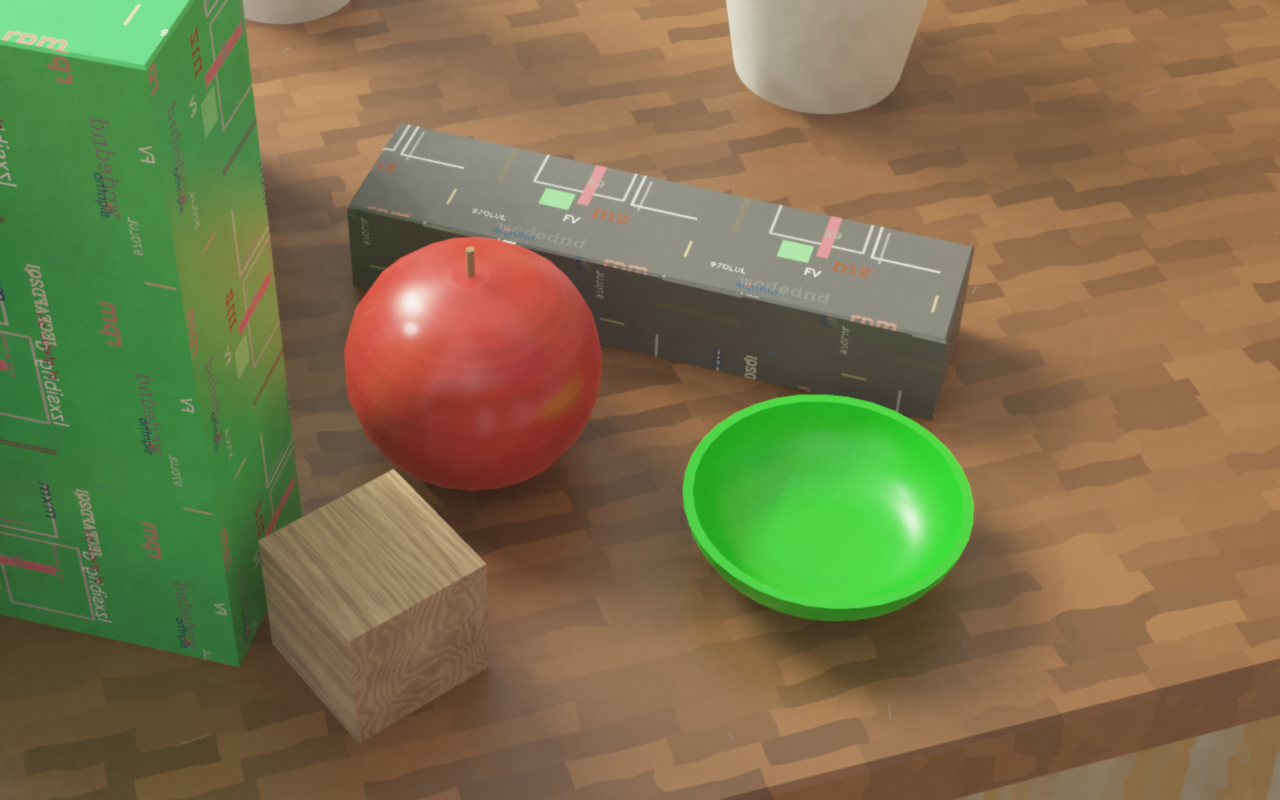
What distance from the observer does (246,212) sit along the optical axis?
566 millimetres

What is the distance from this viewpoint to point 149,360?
1.806 ft

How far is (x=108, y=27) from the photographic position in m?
0.49

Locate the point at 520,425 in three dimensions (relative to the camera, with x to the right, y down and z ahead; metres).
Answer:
(-0.036, 0.008, 0.646)

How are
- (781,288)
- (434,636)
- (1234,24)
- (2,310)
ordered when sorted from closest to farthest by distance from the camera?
(2,310), (434,636), (781,288), (1234,24)

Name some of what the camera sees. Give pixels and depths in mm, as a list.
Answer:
- block (376, 604): 594 mm

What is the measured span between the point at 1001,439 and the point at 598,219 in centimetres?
15.4

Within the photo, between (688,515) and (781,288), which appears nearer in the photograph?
(688,515)

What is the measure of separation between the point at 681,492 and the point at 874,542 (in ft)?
0.21

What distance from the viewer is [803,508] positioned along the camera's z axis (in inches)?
26.86

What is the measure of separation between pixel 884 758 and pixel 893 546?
0.08 metres

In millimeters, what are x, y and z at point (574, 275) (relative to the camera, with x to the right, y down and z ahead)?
(-22, -42, 720)

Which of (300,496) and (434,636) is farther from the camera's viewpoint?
(300,496)

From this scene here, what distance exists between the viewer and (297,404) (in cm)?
71.4

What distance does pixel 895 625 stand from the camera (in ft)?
2.15

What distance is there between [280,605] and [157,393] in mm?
88

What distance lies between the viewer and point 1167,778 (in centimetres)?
114.9

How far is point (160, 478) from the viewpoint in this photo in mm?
582
